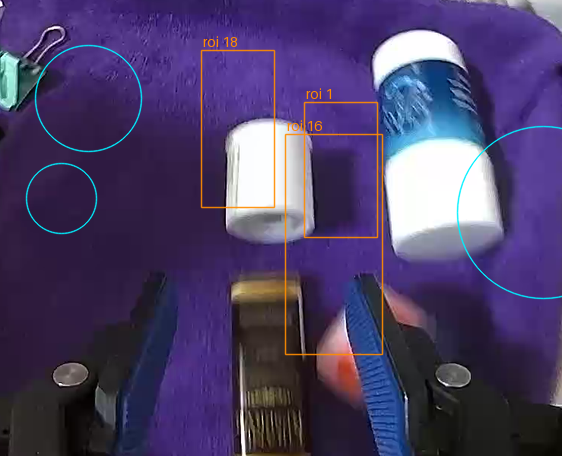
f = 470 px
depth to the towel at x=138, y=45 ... 205 mm.
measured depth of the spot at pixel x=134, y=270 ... 164 mm.
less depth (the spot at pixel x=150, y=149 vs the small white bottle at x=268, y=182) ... The small white bottle at x=268, y=182.
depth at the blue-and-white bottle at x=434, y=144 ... 136 mm.
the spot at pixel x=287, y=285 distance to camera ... 149 mm.
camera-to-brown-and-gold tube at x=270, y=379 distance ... 137 mm.
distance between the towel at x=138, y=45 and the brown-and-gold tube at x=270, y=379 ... 163 mm.
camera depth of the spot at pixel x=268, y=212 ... 143 mm.
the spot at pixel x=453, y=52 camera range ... 152 mm.
